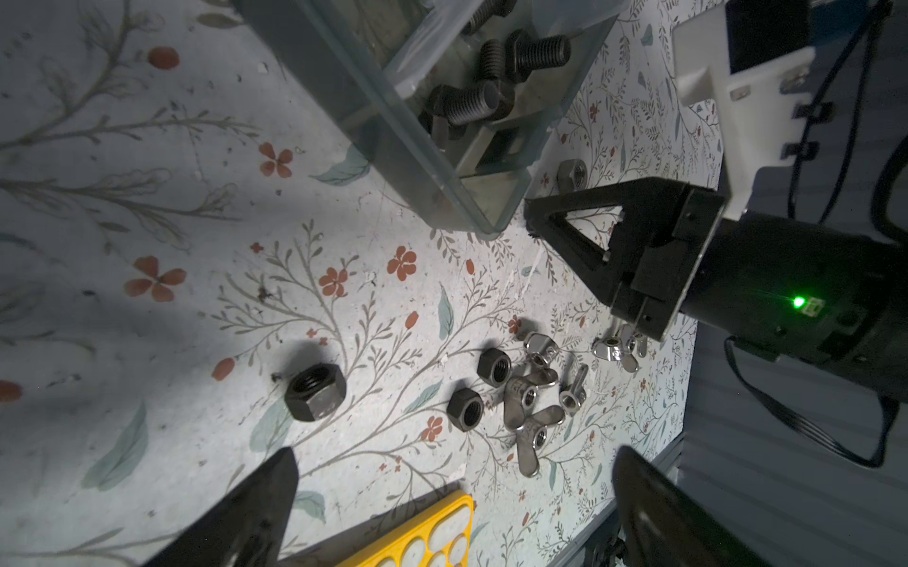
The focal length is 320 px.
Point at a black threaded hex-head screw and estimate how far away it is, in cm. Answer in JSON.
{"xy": [471, 105], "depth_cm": 14.3}
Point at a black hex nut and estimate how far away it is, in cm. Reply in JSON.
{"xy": [317, 390], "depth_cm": 12.3}
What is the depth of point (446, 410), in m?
0.197
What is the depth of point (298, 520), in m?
0.144
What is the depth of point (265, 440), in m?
0.131
